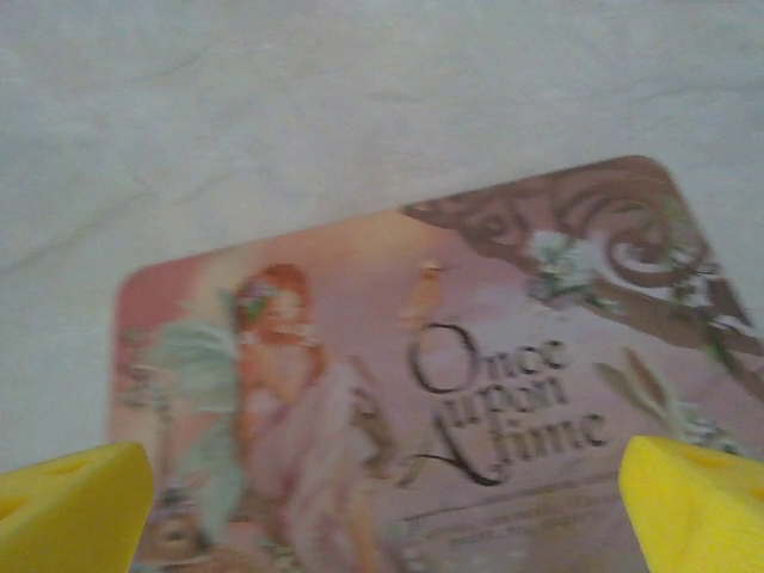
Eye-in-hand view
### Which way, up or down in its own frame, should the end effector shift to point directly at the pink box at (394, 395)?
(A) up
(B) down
B

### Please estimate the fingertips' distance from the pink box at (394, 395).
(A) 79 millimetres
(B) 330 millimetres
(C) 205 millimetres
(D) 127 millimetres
A

